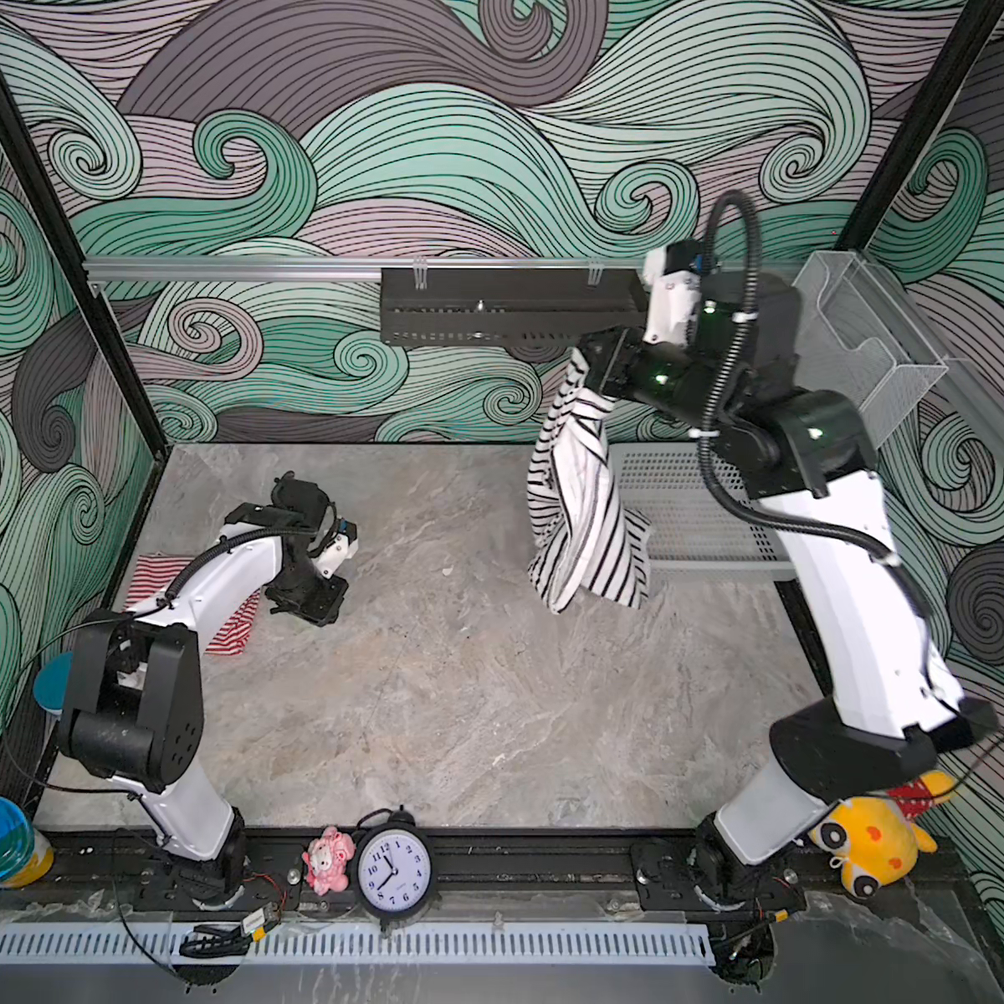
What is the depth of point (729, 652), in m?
0.943
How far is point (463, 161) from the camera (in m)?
0.858
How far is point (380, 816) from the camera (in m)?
0.797
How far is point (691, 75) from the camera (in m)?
0.783
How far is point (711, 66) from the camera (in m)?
0.778
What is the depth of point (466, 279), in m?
0.960
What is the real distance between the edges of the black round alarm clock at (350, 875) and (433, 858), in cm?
10.1
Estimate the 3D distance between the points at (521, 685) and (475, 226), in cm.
70.1
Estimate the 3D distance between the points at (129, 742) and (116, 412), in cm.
81.9
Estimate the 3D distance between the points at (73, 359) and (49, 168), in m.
0.274
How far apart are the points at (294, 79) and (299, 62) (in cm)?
2.2
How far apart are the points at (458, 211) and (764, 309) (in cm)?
60.8
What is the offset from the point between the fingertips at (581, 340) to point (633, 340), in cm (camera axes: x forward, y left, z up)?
-10.1, -2.0, -2.6
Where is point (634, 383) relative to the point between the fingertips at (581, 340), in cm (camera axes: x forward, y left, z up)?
-9.4, -2.4, -6.3
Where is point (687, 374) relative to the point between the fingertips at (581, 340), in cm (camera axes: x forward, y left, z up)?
-13.7, -5.2, -6.4
